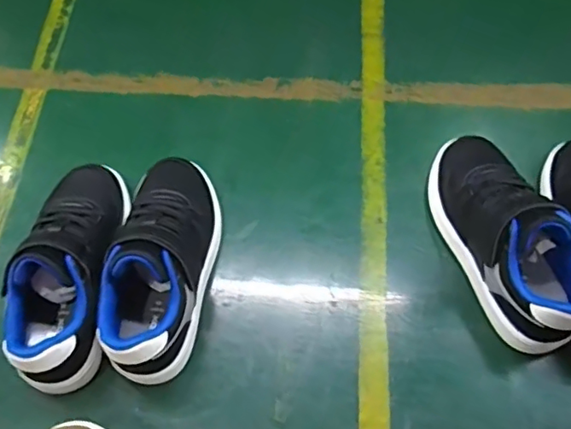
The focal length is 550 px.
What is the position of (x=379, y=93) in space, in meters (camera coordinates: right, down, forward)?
(0.096, -0.123, 0.561)

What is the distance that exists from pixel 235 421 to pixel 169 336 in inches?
3.56

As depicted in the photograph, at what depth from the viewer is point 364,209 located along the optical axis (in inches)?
20.15

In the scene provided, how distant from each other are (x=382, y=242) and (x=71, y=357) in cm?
27.5

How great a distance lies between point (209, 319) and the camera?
0.478 meters

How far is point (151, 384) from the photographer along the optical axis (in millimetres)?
451

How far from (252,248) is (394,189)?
0.474ft

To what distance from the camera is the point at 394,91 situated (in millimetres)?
563

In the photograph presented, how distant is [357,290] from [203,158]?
196 mm

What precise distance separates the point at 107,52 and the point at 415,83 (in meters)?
0.347

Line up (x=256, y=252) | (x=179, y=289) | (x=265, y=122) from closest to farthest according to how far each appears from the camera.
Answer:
(x=179, y=289), (x=256, y=252), (x=265, y=122)

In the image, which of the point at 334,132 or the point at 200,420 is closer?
the point at 200,420

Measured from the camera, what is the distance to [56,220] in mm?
443

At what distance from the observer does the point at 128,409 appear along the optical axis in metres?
0.444

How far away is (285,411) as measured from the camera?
17.31 inches

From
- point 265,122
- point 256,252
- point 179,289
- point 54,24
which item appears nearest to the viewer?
point 179,289

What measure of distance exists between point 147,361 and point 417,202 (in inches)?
10.82

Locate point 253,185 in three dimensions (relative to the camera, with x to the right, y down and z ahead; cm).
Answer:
(-3.1, -2.8, 53.2)

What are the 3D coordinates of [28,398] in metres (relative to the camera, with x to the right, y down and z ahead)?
(-0.207, 0.148, 0.444)

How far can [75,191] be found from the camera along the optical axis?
0.481m

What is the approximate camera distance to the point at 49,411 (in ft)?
1.447

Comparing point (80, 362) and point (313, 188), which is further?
point (313, 188)
